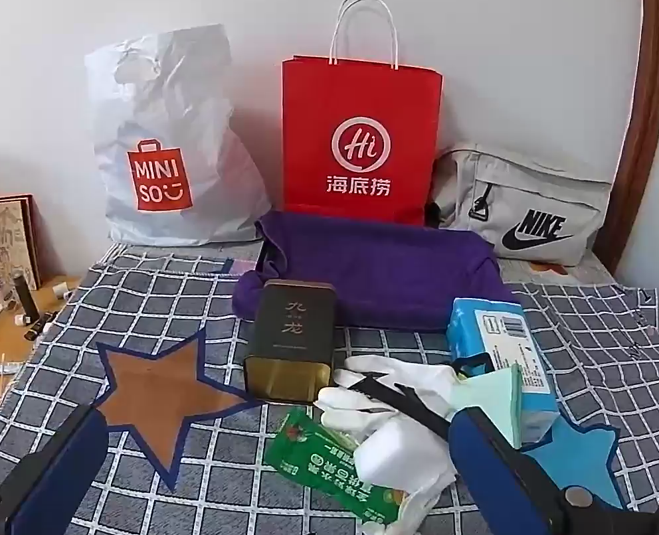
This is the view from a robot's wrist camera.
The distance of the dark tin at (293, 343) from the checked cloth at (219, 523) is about 6.7 in.
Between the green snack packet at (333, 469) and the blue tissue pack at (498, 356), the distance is 7.8 in.
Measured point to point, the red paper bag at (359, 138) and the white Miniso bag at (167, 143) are 10.5 in apart.
